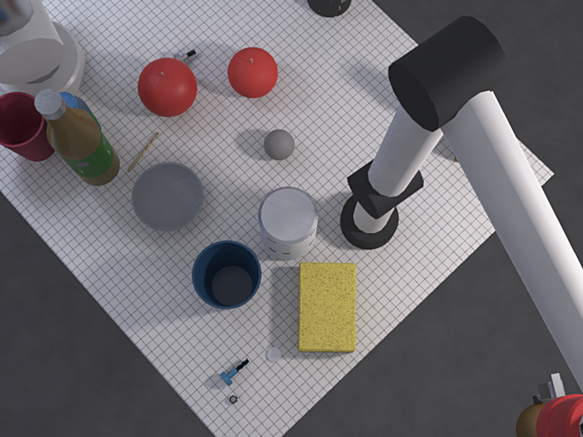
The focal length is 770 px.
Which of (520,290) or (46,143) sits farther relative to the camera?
(520,290)

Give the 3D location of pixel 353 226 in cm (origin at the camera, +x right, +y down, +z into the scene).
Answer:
(8.2, 1.1, 101.9)

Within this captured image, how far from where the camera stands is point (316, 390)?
100.3cm

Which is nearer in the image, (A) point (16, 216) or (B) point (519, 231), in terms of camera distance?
(B) point (519, 231)

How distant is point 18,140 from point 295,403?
1.719 ft

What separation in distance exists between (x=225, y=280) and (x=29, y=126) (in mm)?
351

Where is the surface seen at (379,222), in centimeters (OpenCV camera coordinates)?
(10.9, 0.5, 95.8)

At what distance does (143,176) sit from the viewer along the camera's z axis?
105.3 centimetres

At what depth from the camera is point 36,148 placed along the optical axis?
1015 mm

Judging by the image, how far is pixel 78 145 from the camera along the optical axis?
924 mm

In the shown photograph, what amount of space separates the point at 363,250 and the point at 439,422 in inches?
33.38

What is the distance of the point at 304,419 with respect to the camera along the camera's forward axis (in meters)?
1.746

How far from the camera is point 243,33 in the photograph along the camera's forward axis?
112.2 centimetres

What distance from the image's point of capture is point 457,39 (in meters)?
0.537

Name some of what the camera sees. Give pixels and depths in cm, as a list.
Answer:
- cup (227,274): 103.4 cm
- bottle (78,139): 91.8 cm
- can (288,222): 94.3 cm
- bowl (167,197): 106.0 cm

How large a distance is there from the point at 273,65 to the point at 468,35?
54.5 centimetres

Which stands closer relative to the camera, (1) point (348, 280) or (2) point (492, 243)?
(1) point (348, 280)

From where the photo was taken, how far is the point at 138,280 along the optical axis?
1.036 meters
